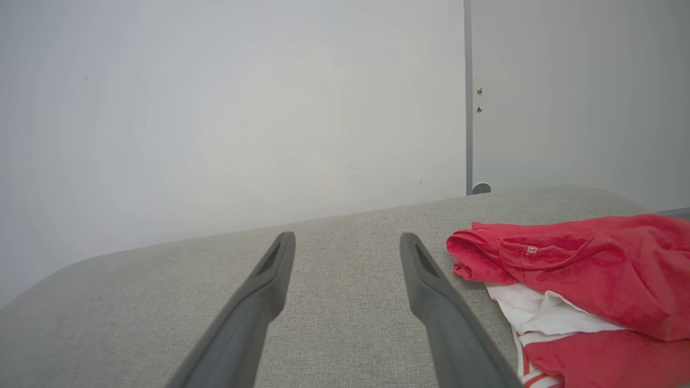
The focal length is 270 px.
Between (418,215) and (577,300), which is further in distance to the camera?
(418,215)

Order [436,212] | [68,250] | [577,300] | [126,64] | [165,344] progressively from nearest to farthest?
[577,300], [165,344], [436,212], [126,64], [68,250]

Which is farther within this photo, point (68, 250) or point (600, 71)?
point (68, 250)

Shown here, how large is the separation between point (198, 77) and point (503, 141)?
67.0 centimetres

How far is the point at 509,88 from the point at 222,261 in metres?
0.633

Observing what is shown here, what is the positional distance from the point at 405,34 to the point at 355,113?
0.168 metres

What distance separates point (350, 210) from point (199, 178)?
37.6 centimetres

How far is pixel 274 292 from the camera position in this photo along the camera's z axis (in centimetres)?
8.0

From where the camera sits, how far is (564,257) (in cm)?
20.5

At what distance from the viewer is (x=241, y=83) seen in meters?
0.542

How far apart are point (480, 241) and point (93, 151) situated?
84.3cm

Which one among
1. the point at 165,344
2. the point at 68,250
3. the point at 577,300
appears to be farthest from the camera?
the point at 68,250

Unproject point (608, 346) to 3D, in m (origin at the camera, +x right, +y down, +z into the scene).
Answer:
(0.176, 0.088, 0.165)

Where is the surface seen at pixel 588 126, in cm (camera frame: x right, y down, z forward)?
(53.7, -19.1, 55.6)

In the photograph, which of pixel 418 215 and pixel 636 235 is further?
pixel 418 215

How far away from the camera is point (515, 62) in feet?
1.687

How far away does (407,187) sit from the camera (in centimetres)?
61.7

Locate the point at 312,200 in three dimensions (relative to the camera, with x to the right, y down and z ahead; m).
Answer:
(-0.077, -0.035, 0.652)

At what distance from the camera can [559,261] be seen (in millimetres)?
204

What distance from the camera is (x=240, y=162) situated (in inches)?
24.34

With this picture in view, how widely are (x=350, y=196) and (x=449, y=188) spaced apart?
0.231m

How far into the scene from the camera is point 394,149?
0.581 metres

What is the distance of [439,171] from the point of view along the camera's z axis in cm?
59.4
